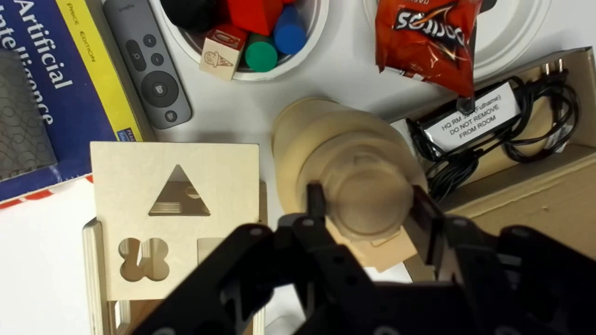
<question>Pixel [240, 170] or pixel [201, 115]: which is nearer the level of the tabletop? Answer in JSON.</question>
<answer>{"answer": "pixel [201, 115]"}</answer>
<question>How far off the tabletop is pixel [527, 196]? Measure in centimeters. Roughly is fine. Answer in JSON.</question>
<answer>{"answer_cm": 5}</answer>
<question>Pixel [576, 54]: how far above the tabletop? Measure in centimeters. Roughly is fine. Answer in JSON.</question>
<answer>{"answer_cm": 3}</answer>
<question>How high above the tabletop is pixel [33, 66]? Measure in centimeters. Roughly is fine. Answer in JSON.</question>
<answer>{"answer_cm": 5}</answer>
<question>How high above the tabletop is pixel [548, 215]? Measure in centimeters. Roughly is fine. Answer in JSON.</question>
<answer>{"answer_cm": 8}</answer>
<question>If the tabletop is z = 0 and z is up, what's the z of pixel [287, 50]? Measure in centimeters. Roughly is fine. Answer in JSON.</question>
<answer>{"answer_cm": 6}</answer>
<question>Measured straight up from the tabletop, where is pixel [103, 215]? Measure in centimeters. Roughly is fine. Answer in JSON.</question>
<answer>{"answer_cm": 13}</answer>
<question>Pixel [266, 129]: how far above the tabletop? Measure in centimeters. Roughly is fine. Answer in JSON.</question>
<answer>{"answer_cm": 0}</answer>
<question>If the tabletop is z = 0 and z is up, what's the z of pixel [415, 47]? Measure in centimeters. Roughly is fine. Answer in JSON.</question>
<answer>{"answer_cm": 6}</answer>
